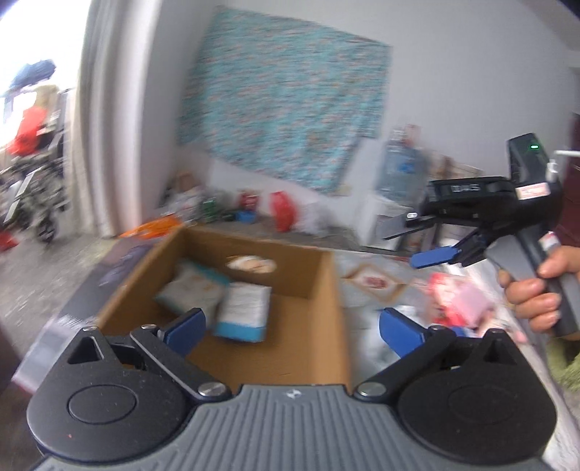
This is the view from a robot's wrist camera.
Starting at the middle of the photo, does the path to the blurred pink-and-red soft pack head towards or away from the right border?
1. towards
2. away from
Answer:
1
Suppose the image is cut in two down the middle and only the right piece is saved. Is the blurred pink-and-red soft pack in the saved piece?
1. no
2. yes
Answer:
2
